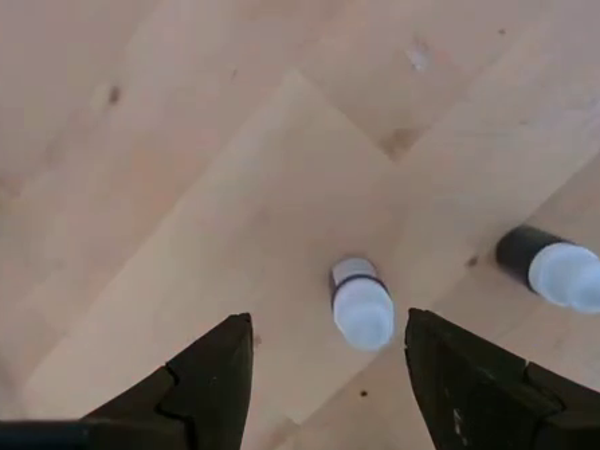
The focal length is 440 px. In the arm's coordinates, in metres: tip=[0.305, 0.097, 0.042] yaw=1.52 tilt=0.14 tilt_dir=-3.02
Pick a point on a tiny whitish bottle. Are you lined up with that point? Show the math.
Tiny whitish bottle: at (363, 302)
Going straight down, the gripper lands at: (317, 267)
Error right in the picture ≈ 0.012 m
Error up in the picture ≈ -0.001 m
Picture right, in the arm's axes = (cos(yaw), sin(yaw)) = (cos(1.52), sin(1.52)) = (0.051, 0.999)
Picture up, in the arm's axes = (-sin(yaw), cos(yaw)) = (-0.999, 0.051)
Move = error right × picture right + error up × picture up = 0.012 × (0.051, 0.999) + (-0.001) × (-0.999, 0.051) = (0.002, 0.012) m
Target = tip + move = (0.305, 0.097) + (0.002, 0.012) = (0.307, 0.109) m
Distance to move = √(0.002² + 0.012²) = 0.012 m
Lined up (within 0.02 m)? 0.012 < 0.02, so yes
